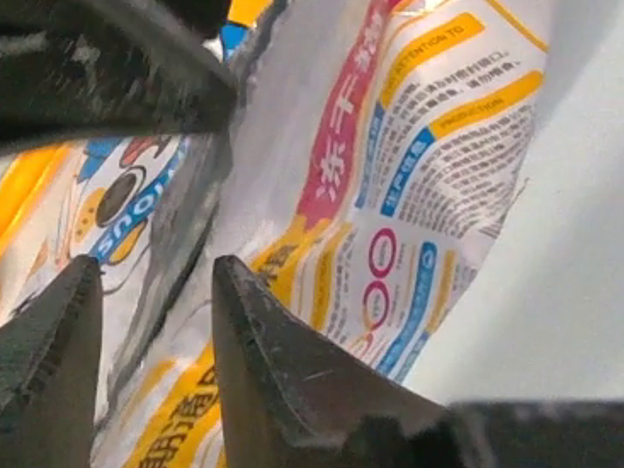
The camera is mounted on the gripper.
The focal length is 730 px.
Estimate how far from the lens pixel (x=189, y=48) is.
11.1 centimeters
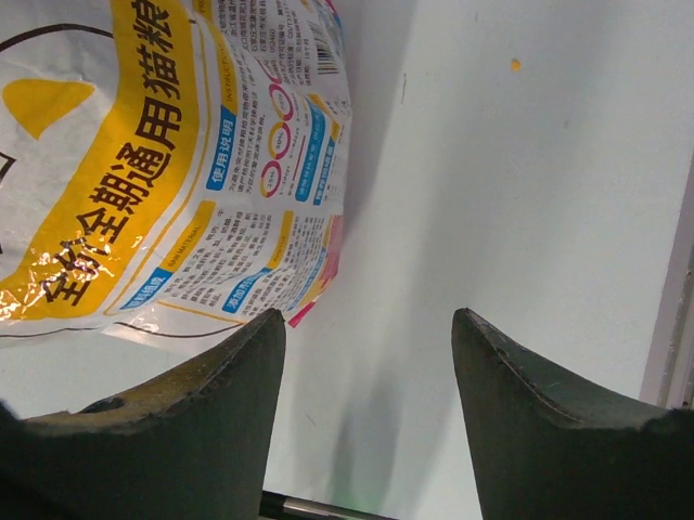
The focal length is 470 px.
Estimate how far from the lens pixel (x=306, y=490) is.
44.2 centimeters
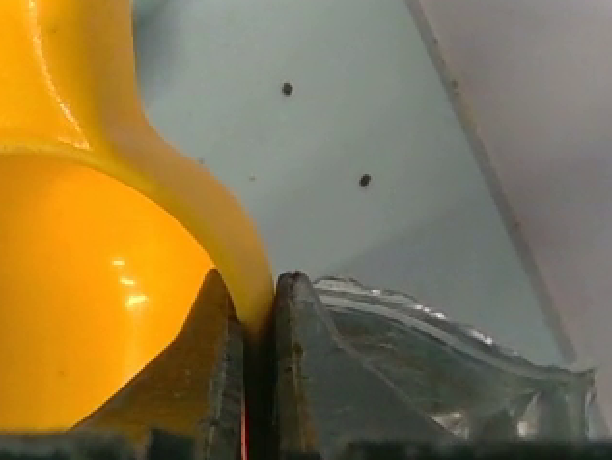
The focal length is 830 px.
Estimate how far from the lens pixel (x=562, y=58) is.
64.9 centimeters
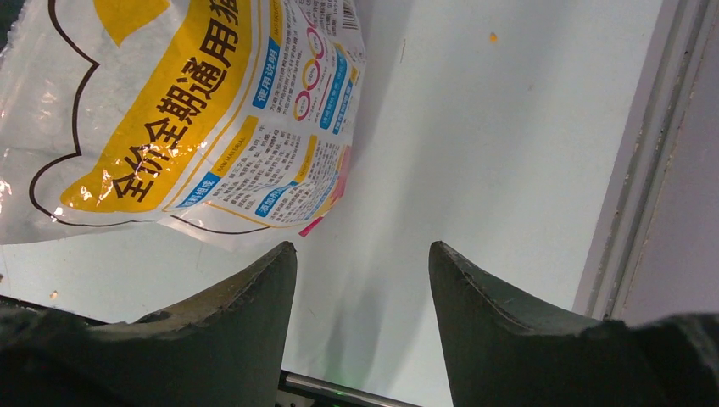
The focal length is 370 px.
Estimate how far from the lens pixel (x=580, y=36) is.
37.5 centimeters
